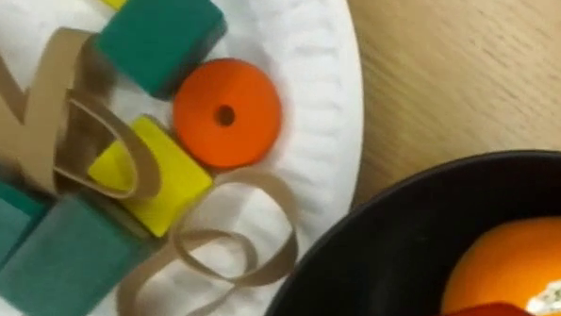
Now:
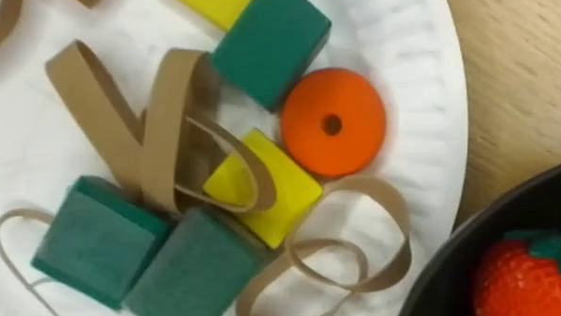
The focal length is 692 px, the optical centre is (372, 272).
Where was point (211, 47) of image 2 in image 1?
[99, 29]
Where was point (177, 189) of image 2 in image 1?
[57, 171]
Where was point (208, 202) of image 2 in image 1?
[88, 186]
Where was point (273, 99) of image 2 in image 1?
[162, 86]
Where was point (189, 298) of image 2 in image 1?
[60, 283]
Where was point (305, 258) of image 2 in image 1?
[193, 249]
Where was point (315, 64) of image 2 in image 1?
[213, 54]
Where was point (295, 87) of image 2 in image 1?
[189, 75]
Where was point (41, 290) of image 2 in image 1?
out of view
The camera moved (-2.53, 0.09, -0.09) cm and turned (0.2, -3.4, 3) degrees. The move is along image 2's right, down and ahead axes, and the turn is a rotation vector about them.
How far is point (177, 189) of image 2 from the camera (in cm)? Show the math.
In image 1: (57, 171)
Lens distortion: small
With the camera's turn undone = (57, 171) rotated by (-0.2, 3.4, -3) degrees = (101, 191)
Shift in x = 101 - 177 = -76 px
Pixels from centre = 101 - 372 = -271 px
Depth = (focal length * move right - pixels from centre * move ahead) / shift = (692 * (-2.53) - (-271) * (-0.09)) / (-76) = (-1750.76 - 24.39) / (-76) = -1775.15 / (-76) = 23.4 cm
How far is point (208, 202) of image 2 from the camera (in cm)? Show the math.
In image 1: (88, 186)
Lens distortion: small
With the camera's turn undone = (88, 186) rotated by (-0.2, 3.4, -3) degrees = (131, 204)
Shift in x = 131 - 208 = -77 px
Pixels from centre = 131 - 372 = -241 px
Depth = (focal length * move right - pixels from centre * move ahead) / shift = (692 * (-2.53) - (-241) * (-0.09)) / (-77) = (-1750.76 - 21.69) / (-77) = -1772.45 / (-77) = 23.0 cm
